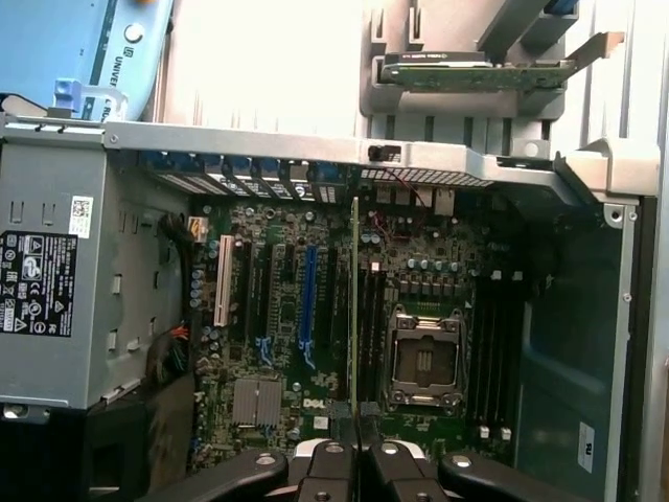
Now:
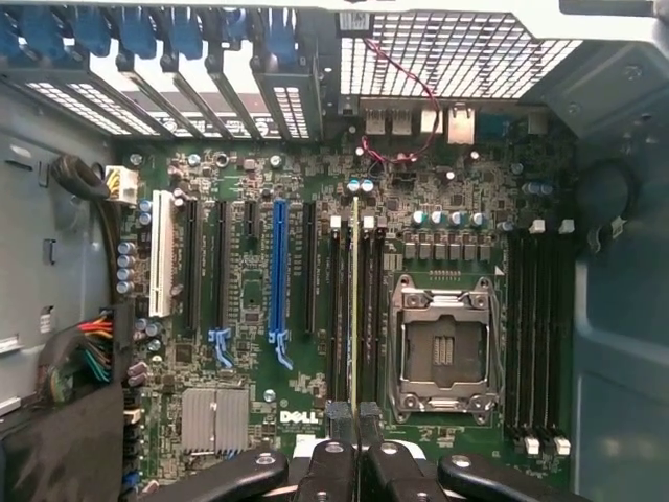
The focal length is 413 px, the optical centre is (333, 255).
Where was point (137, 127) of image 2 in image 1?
[213, 190]
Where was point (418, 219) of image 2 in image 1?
[411, 264]
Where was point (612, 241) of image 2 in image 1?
[545, 290]
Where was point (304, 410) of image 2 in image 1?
[321, 399]
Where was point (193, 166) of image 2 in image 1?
[249, 217]
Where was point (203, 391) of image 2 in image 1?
[249, 381]
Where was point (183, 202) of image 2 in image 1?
[241, 243]
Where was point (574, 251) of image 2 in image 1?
[524, 292]
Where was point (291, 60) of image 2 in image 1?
[333, 175]
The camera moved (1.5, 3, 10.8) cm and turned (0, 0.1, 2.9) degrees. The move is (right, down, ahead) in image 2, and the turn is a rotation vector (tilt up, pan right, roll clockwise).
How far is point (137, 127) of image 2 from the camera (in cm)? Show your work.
Same point in image 1: (213, 190)
Lens distortion: small
Corrected for the turn = (213, 190) rotated by (0, -0.1, -2.9) degrees = (209, 196)
Disparity in x = 209 - 137 = 72 px
Pixels from centre = 209 - 333 = -124 px
Depth = (focal length * move right - pixels from centre * move ahead) / disparity = (413 * 1.5 - (-124) * 10.8) / 72 = (619.5 - (-1339.2)) / 72 = 1958.7 / 72 = 27.2 cm
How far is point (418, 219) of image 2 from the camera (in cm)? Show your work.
Same point in image 1: (411, 264)
Lens distortion: small
Corrected for the turn = (411, 264) rotated by (0, -0.1, -2.9) degrees = (411, 260)
Disparity in y = 260 - 219 = 41 px
Pixels from centre = 260 - 255 = 5 px
Depth = (focal length * move down - pixels from centre * move ahead) / disparity = (413 * 3 - 5 * 10.8) / 41 = (1239 - 54) / 41 = 1185 / 41 = 28.9 cm
